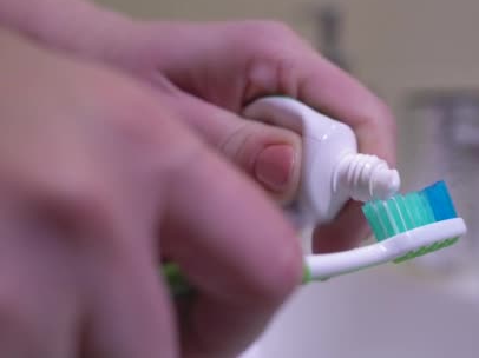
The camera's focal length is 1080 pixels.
What is the range offset of the surface at column 454, row 39 behind the toothbrush at column 389, row 231? [cm] Leave out the unit. Answer: 35.7
Out of the surface at column 139, row 254 and the surface at column 332, row 99, which is closer in? Answer: surface at column 139, row 254
What distance separates the toothbrush at column 389, row 231 from the surface at column 454, row 39? [cm] Leave out the unit. Answer: 37.4
What distance is the surface at column 133, row 279 from the camera at? [cm] Leave out the unit. Answer: 26.9
For the log: distance between the surface at column 139, row 254 and the surface at column 332, row 99? [cm] Leave out the unit. Answer: 12.0
